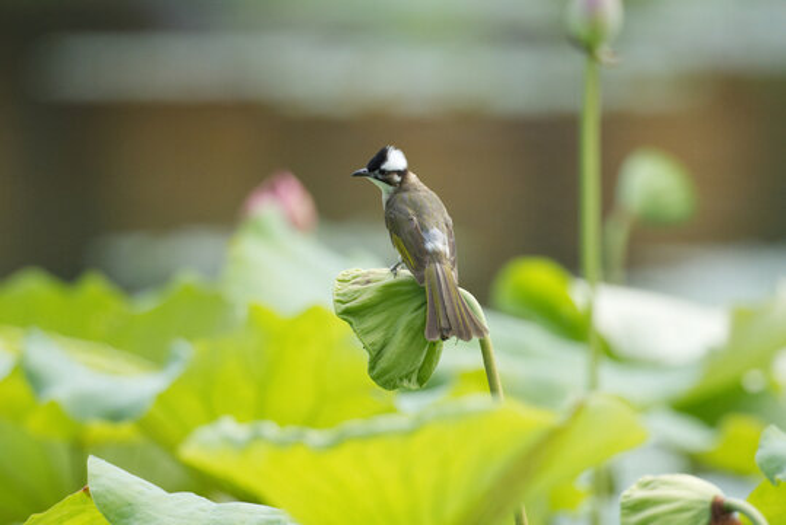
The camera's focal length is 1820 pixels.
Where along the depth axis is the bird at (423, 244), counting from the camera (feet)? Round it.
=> 5 ft.
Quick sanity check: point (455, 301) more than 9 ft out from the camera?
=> No.
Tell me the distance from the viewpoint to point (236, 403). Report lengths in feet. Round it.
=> 7 ft.
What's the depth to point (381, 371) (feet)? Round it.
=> 5 ft.
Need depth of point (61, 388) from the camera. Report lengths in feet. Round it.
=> 7 ft.
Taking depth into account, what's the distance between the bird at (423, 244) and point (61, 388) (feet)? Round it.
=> 2 ft.
